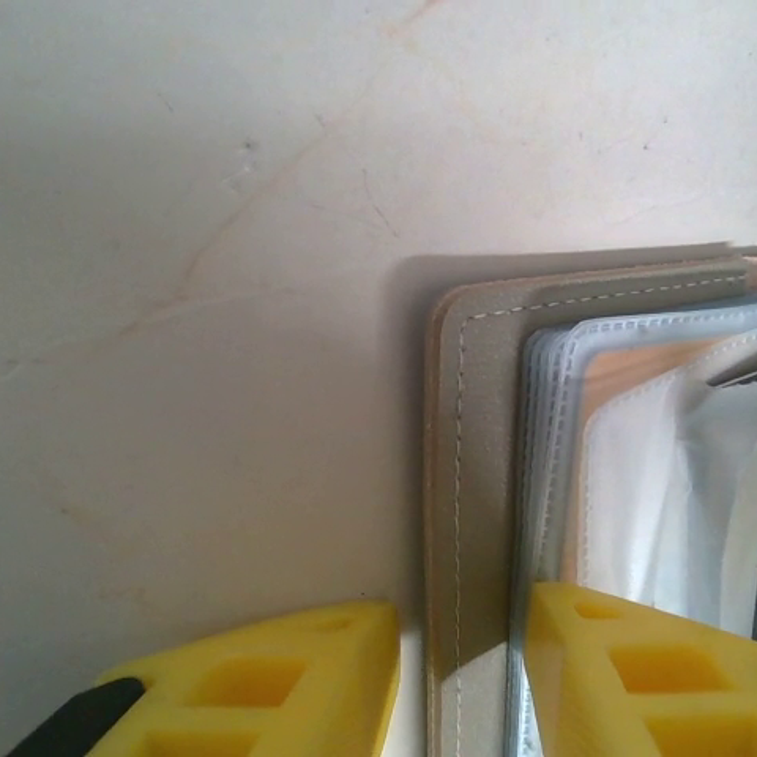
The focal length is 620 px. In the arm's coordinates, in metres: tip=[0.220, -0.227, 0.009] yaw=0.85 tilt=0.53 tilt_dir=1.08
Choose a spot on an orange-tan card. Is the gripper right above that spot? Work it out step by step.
Orange-tan card: pixel (636, 371)
Spot straight below the gripper: (457, 608)
Offset right in the picture ≈ 0.022 m
Offset up in the picture ≈ 0.037 m
Picture right, in the arm's axes = (cos(yaw), sin(yaw)) = (cos(0.85), sin(0.85)) = (0.660, 0.751)
Picture up, in the arm's axes = (-sin(yaw), cos(yaw)) = (-0.751, 0.660)
Move = offset right · picture right + offset up · picture up = 0.022 · (0.660, 0.751) + 0.037 · (-0.751, 0.660) = (-0.013, 0.041) m
Target = tip + move = (0.220, -0.227) + (-0.013, 0.041) = (0.207, -0.186) m
Length of the move = √((-0.013)² + 0.041²) = 0.043 m
Lined up (within 0.02 m)? 0.043 ≥ 0.02, so no
